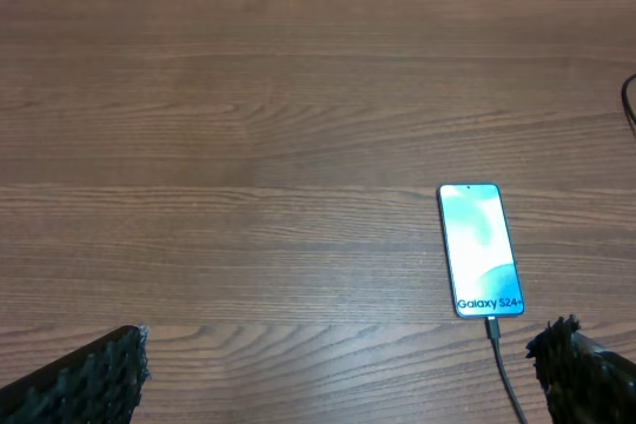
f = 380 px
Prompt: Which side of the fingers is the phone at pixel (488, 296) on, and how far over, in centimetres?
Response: Looks like 17.3 centimetres to the right.

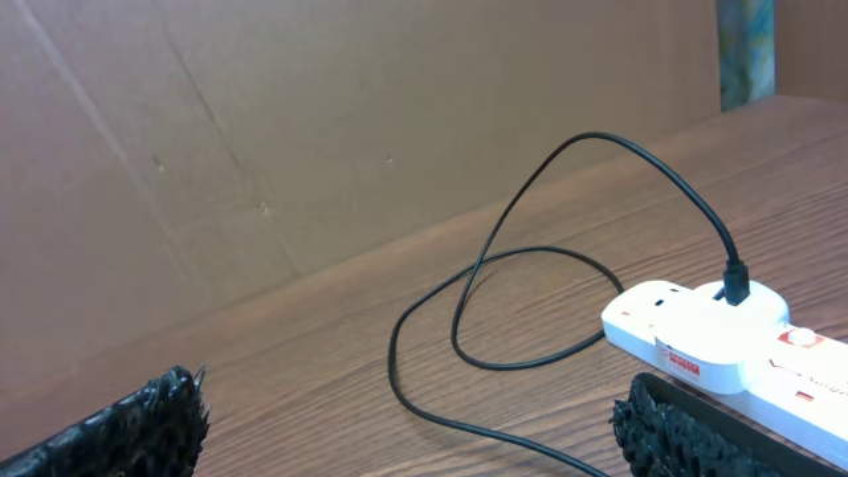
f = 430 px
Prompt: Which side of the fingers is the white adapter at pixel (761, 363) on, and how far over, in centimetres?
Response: Looks like 18.4 centimetres to the right.

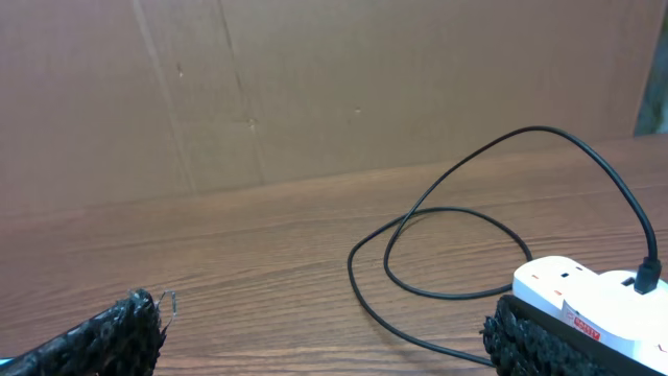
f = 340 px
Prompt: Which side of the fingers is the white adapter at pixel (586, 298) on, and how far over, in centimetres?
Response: Looks like 18.6 centimetres to the right.

